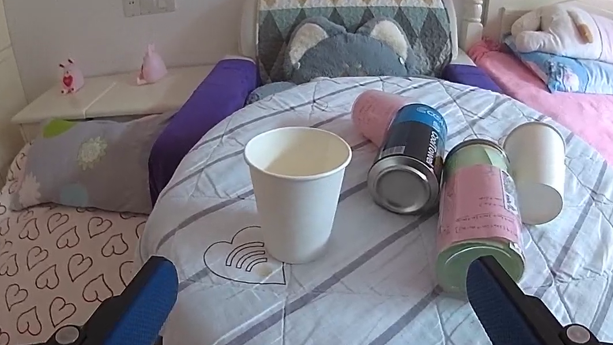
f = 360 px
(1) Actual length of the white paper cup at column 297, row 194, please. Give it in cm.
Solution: about 10.1 centimeters
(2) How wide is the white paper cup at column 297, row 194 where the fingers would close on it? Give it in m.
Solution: about 0.061 meters
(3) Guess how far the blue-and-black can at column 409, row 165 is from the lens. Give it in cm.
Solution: about 29.5 centimeters
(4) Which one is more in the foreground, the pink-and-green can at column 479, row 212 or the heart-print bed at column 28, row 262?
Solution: the pink-and-green can
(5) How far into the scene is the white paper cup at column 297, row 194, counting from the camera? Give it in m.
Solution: about 0.228 meters
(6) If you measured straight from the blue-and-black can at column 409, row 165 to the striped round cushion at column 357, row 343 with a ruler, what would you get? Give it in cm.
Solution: about 15.2 centimeters
